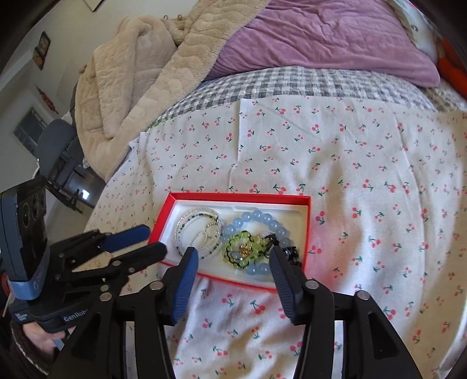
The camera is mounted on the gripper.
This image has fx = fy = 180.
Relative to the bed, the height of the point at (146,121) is 3.8cm.
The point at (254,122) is 1.7cm above the bed.
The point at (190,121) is 2.9cm above the bed.
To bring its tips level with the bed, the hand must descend 7.7cm.
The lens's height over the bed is 20.0cm.
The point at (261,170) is 0.0cm above the bed.
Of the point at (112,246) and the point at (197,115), the point at (197,115) is lower.
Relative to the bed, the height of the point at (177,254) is 3.4cm.
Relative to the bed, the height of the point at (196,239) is 3.0cm.
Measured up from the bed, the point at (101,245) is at 11.3cm.
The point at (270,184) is 0.0cm above the bed.
